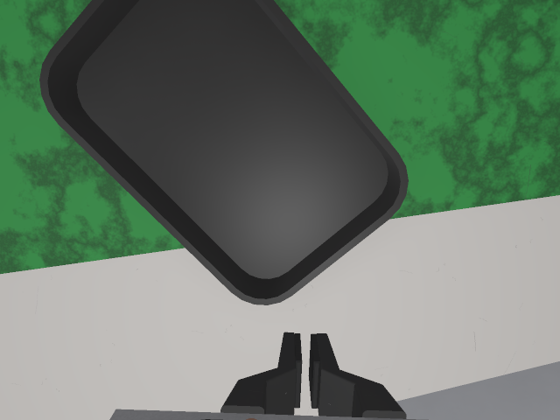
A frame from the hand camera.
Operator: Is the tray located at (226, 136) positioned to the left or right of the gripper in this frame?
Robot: left
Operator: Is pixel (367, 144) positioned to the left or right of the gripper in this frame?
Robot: right
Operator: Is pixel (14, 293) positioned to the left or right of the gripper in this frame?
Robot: left
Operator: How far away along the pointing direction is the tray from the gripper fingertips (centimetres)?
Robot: 13.9 centimeters
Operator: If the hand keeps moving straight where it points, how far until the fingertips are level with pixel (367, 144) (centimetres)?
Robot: 13.8 centimeters
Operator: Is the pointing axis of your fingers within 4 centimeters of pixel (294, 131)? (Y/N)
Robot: N
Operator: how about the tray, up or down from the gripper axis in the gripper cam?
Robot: up
